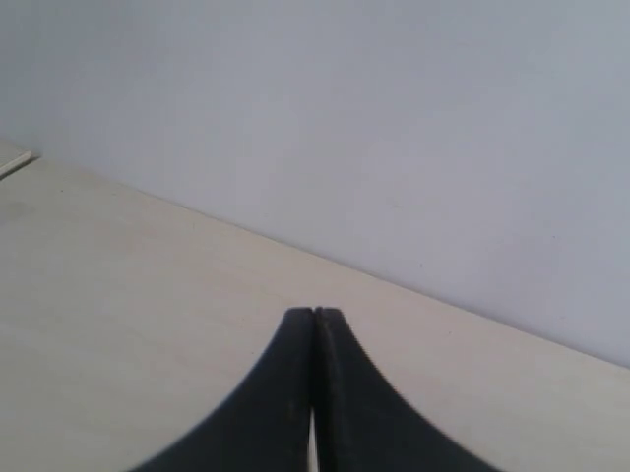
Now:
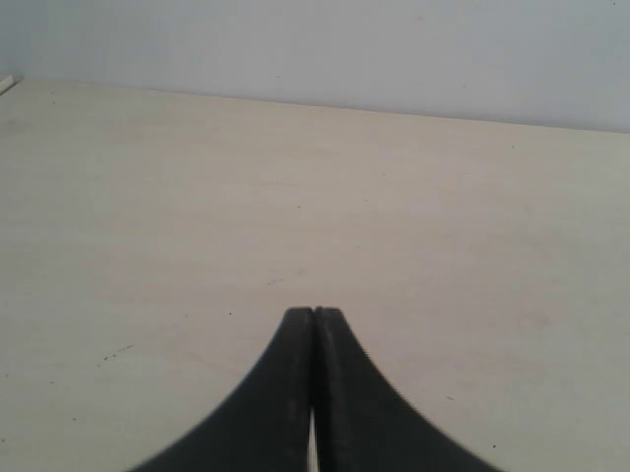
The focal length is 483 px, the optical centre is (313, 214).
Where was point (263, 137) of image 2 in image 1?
[241, 270]
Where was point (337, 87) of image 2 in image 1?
[316, 235]
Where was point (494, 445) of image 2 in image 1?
out of view
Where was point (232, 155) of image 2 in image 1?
[210, 284]
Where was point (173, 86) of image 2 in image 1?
[175, 198]
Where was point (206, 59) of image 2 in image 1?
[210, 185]
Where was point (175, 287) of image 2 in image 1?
[129, 421]
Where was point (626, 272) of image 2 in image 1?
out of view
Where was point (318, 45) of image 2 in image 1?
[309, 200]
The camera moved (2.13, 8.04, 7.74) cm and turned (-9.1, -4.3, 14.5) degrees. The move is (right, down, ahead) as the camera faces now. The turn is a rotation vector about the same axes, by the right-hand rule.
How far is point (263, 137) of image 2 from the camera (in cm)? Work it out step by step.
Same point in image 1: (241, 270)
Lens distortion: small
Without the rotation = (241, 270) rotated by (9.1, 4.3, -14.5) degrees = (284, 205)
Parallax in y = 205 - 137 = 68 px
Pixels from centre = 205 - 214 = -9 px
Depth = (focal length · move down - pixels from centre · move ahead) / parallax = (483 · 8.04 - (-9) · 7.74) / 68 = (3883.32 - (-69.66)) / 68 = 3952.98 / 68 = 58.1 cm
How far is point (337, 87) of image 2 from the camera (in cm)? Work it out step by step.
Same point in image 1: (316, 235)
Lens distortion: small
Without the rotation = (316, 235) rotated by (9.1, 4.3, -14.5) degrees = (348, 153)
Parallax in y = 153 - 87 = 66 px
Pixels from centre = 153 - 214 = -61 px
Depth = (focal length · move down - pixels from centre · move ahead) / parallax = (483 · 8.04 - (-61) · 7.74) / 66 = (3883.32 - (-472.14)) / 66 = 4355.46 / 66 = 66.0 cm
